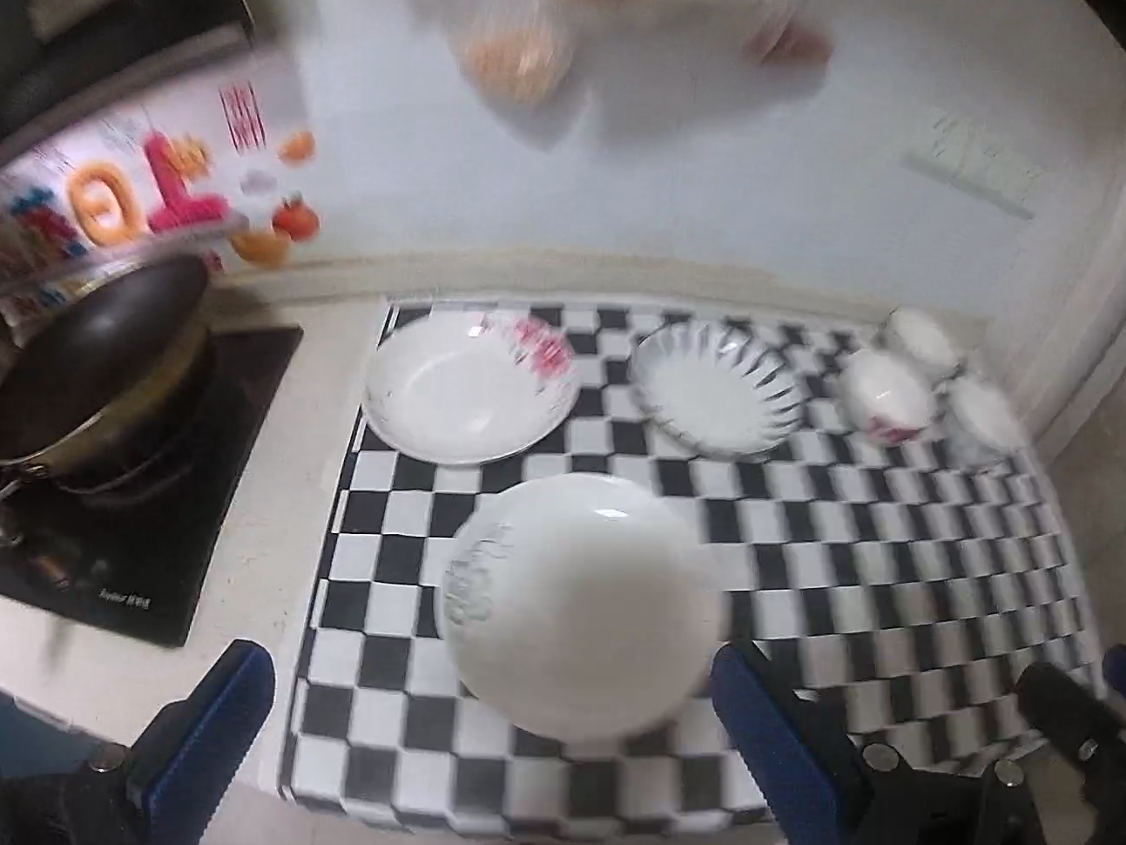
To keep the dark wok in view, which half of the photo should you cover, the left or right?
Right

If the wrist turned the camera toward the dark wok, would it be turning right or left?
Left

